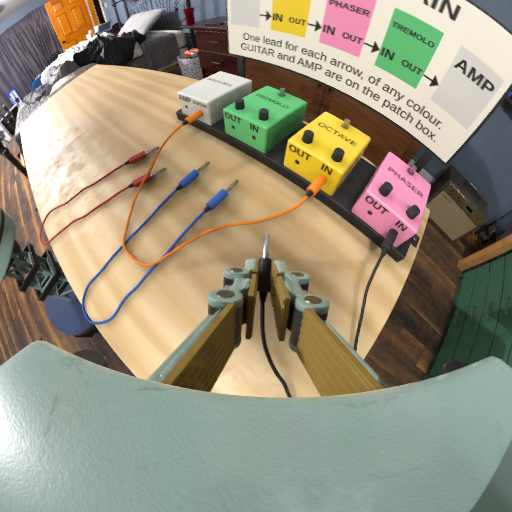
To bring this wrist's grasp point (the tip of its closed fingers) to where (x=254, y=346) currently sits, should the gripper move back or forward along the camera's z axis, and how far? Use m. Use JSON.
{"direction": "forward", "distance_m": 0.057}

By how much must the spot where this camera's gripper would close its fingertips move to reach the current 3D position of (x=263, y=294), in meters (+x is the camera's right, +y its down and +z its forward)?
(-0.001, 0.013, 0.015)

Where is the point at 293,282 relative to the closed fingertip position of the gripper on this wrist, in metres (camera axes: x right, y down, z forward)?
(0.020, -0.005, -0.038)

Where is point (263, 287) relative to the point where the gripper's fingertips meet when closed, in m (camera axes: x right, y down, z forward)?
(-0.001, 0.006, 0.014)

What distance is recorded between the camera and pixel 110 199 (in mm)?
317

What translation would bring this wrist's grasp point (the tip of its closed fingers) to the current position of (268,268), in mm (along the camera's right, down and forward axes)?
(4, -12, 21)

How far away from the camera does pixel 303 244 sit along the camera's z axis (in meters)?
0.301

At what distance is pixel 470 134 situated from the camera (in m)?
0.164

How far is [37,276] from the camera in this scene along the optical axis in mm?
546

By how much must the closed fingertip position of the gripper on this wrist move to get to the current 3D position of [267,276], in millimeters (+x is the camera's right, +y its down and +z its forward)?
(3, -4, 18)

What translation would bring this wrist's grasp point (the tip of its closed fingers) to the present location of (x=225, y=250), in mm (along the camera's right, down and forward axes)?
(-50, -32, 97)

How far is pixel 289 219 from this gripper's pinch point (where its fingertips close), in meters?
0.145

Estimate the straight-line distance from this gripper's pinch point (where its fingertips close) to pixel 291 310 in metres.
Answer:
0.060

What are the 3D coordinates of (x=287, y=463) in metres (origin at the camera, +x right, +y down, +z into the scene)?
(0.004, 0.024, 0.017)

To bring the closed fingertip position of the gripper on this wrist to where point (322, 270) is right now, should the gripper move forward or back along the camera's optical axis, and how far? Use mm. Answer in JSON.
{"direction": "forward", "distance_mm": 91}

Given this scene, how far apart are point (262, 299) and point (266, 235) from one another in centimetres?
6.9

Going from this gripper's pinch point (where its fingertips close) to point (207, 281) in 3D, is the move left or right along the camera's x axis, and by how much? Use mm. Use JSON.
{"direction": "left", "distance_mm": 72}

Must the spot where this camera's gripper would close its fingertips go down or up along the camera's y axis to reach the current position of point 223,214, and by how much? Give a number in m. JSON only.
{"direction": "up", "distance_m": 0.085}
